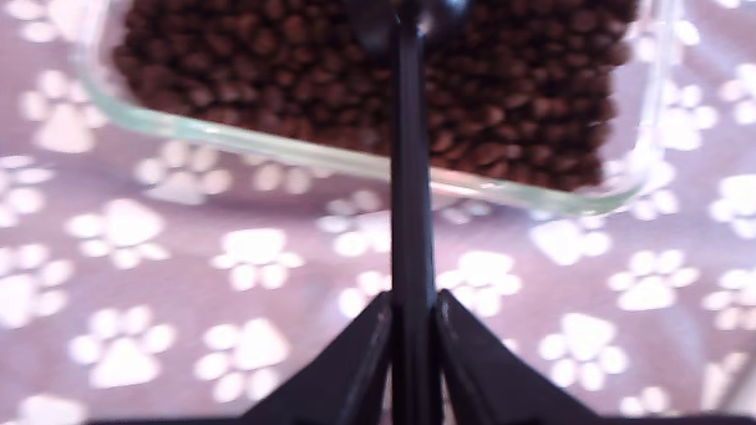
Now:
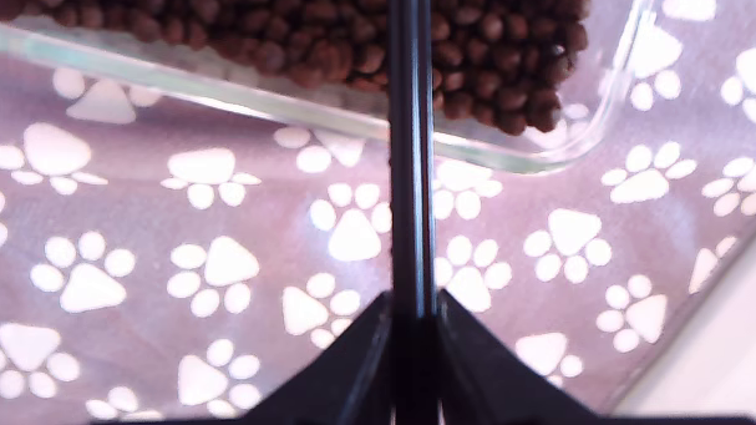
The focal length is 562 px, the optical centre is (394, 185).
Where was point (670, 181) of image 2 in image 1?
[674, 289]
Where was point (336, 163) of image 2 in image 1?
[370, 249]
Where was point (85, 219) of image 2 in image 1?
[137, 292]
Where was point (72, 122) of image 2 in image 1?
[150, 200]
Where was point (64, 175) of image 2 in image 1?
[131, 246]
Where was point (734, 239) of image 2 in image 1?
[739, 355]
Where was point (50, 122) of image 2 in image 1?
[131, 199]
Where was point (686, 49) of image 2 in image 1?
[680, 172]
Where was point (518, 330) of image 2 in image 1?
out of view
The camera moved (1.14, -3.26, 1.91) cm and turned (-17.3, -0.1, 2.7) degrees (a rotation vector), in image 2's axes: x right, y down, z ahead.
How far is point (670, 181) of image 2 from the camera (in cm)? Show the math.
Same point in image 1: (674, 289)
Lens distortion: small
Without the rotation = (674, 289) rotated by (17.3, 0.1, -2.7) degrees = (674, 105)
Disparity in y = 105 - 181 = -76 px
Pixels from centre = 105 - 185 = -80 px
Depth = (focal length · move down - pixels from centre · move ahead) / disparity = (562 · (-3.26) - (-80) · 1.91) / (-76) = (-1832.12 - (-152.8)) / (-76) = -1679.32 / (-76) = 22.1 cm
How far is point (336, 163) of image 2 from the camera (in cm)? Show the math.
Same point in image 1: (370, 249)
Lens distortion: small
Without the rotation = (370, 249) rotated by (17.3, 0.1, -2.7) degrees = (370, 79)
Disparity in y = 79 - 163 = -84 px
Pixels from centre = 79 - 185 = -106 px
Depth = (focal length · move down - pixels from centre · move ahead) / disparity = (562 · (-3.26) - (-106) · 1.91) / (-84) = (-1832.12 - (-202.46)) / (-84) = -1629.66 / (-84) = 19.4 cm
